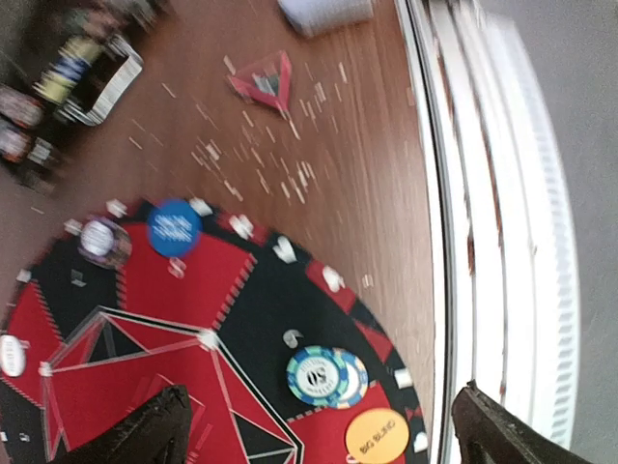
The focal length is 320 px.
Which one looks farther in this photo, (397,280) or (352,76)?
(352,76)

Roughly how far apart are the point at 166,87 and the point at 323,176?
20.3 centimetres

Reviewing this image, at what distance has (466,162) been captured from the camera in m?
0.262

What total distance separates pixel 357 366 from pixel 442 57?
0.307 metres

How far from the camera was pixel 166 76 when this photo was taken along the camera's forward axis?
0.980 ft

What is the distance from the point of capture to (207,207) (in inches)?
10.28

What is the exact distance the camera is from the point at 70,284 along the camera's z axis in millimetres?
254

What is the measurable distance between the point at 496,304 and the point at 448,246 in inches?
2.49

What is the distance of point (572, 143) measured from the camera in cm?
25.9

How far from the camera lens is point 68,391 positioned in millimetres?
232

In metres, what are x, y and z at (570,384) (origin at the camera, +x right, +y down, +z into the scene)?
(0.226, 0.128, 0.213)

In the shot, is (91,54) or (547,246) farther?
(91,54)

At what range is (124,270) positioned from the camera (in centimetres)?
25.4

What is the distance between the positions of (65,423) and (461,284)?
0.401m

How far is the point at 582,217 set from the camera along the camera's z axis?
0.799ft

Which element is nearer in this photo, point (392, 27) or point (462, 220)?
point (462, 220)

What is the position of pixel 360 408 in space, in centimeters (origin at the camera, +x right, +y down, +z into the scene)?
(3.2, 12.6, 22.4)

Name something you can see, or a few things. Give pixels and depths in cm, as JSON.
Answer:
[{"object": "teal chips", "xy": [326, 375], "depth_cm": 20.2}]
